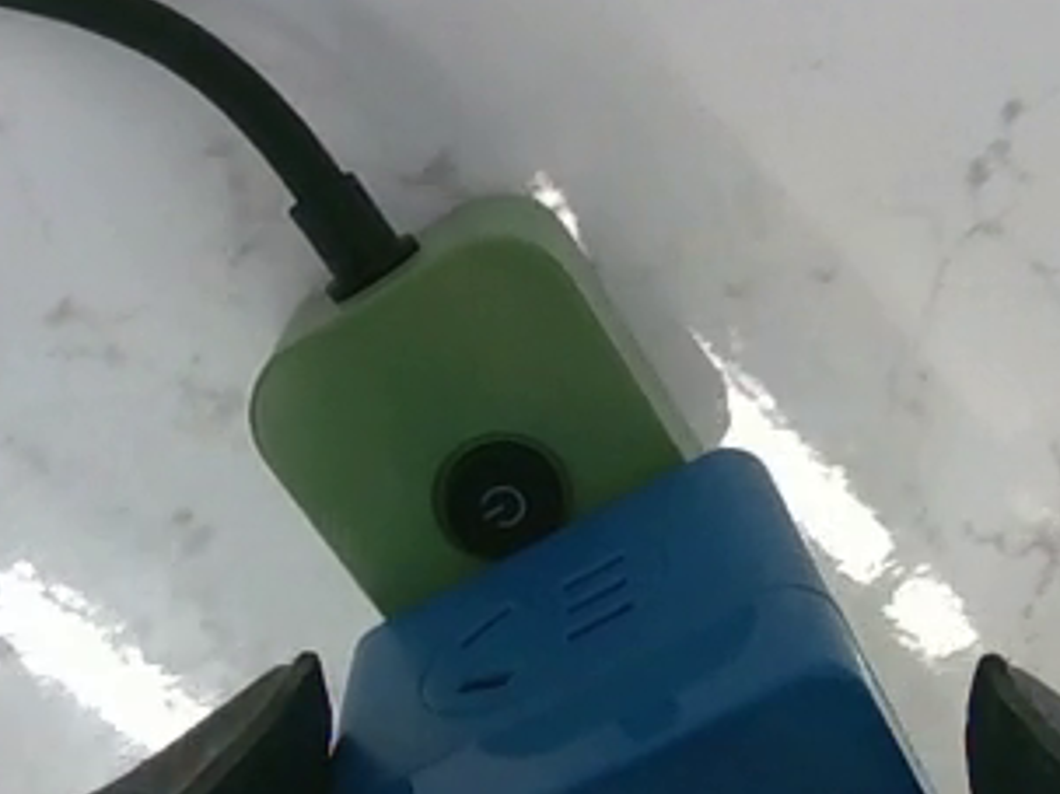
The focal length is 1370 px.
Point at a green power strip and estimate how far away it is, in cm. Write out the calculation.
Position in the image: (453, 410)
Opposite edges: (297, 499), (611, 309)
Apparent span = √((611 − 297)² + (499 − 309)²) = 367 px
True span ≈ 4.5 cm
Depth = focal length × true span ÷ apparent span = 1370 × 4.5 ÷ 367 = 16.8 cm
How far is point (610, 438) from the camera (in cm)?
17.0
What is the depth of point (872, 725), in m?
0.121
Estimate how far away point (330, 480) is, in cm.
16.8
